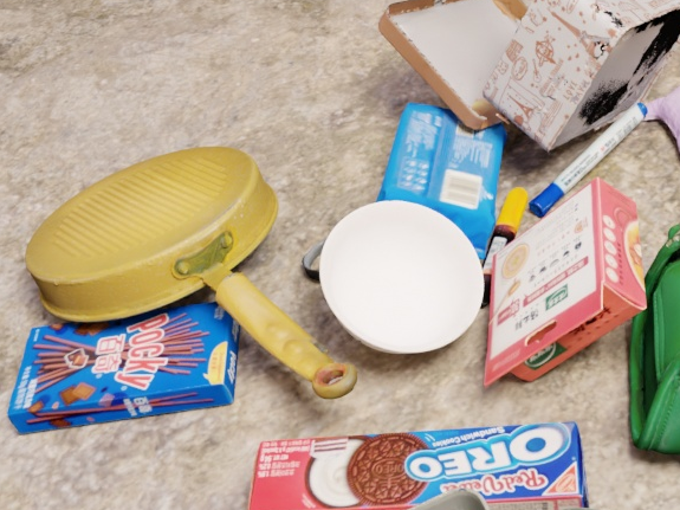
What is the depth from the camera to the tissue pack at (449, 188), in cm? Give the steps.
Edge pixels: (503, 127), (468, 239)
True span across the view ≈ 9.5 cm
Span in pixels = √((503 − 468)² + (239 − 127)²) = 117 px
Focal length ≈ 1090 px
Distance from the camera = focal length × true span / span in pixels = 1090 × 9.5 / 117 = 88.5 cm
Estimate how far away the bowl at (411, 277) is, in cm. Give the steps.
Edge pixels: (319, 276), (483, 276)
True span across the view ≈ 11.9 cm
Span in pixels = 483 − 319 = 164 px
Distance from the camera = focal length × true span / span in pixels = 1090 × 11.9 / 164 = 79.1 cm
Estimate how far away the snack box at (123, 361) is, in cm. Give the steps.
Edge pixels: (14, 384), (238, 352)
True span across the view ≈ 16.7 cm
Span in pixels = √((238 − 14)² + (384 − 352)²) = 226 px
Distance from the camera = focal length × true span / span in pixels = 1090 × 16.7 / 226 = 80.5 cm
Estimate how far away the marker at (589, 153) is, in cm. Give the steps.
Edge pixels: (532, 213), (645, 104)
True span across the view ≈ 13.2 cm
Span in pixels = √((645 − 532)² + (213 − 104)²) = 157 px
Distance from the camera = focal length × true span / span in pixels = 1090 × 13.2 / 157 = 91.6 cm
